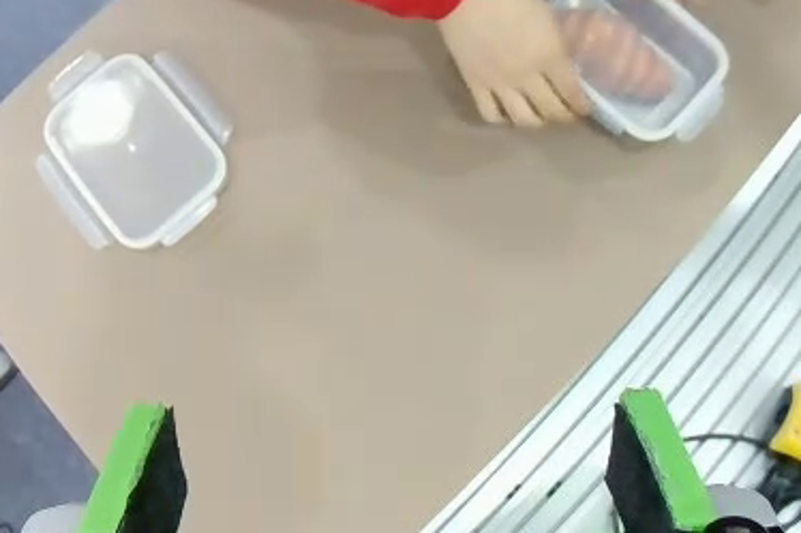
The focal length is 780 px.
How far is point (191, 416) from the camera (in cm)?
66.2
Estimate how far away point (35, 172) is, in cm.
72.9
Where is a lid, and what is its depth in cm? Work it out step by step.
Pixel: (129, 146)
Opposite edges: (83, 198), (189, 108)
Span in pixels = √((189 − 83)² + (198 − 108)²) = 139 px
True span ≈ 13.7 cm
Depth = focal length × true span / span in pixels = 780 × 13.7 / 139 = 76.9 cm
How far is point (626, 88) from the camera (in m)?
0.71
